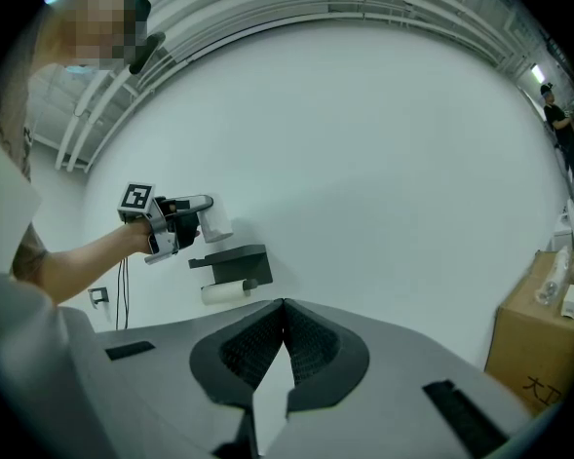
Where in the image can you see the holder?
(235,262)

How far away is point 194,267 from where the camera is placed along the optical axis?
0.299 meters

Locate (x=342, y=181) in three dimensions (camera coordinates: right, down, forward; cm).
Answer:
(14.2, -12.2, 35.3)

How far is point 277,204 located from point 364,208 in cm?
22.1

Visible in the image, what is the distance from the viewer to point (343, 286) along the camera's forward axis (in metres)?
0.327

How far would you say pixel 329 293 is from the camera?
1.085ft

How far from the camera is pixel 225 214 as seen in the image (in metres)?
0.315

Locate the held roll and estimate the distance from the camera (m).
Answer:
(214,219), 0.300 m

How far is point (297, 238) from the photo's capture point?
1.171 feet

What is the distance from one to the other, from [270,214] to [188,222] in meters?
0.200

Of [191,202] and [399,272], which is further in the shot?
[399,272]

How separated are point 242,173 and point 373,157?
37.4 cm

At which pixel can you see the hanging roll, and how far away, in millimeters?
(225,293), 274 millimeters

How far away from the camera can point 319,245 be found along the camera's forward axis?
13.65 inches

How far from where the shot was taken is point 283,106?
16.22 inches

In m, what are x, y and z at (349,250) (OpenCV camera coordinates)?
(0.148, 0.051, 0.333)

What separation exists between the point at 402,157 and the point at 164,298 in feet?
3.020

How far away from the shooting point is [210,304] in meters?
0.277

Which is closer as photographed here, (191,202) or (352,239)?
(191,202)

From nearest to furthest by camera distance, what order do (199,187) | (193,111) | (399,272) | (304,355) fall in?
(304,355)
(399,272)
(199,187)
(193,111)
